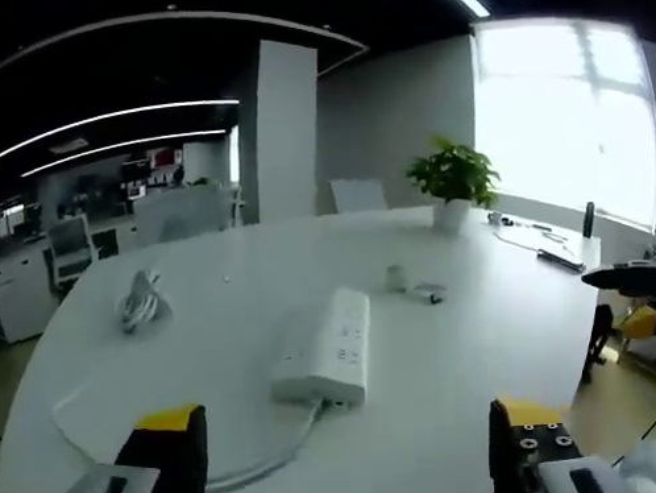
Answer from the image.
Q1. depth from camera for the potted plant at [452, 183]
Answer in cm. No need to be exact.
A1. 90 cm

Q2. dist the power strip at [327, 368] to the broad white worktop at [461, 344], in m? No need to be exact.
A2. 0.18 m

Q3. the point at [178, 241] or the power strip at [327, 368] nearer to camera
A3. the power strip at [327, 368]

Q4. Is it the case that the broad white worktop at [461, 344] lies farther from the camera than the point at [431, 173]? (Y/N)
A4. N

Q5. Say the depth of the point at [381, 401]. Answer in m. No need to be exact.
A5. 0.23 m

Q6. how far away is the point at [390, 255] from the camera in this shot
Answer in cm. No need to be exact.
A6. 68 cm

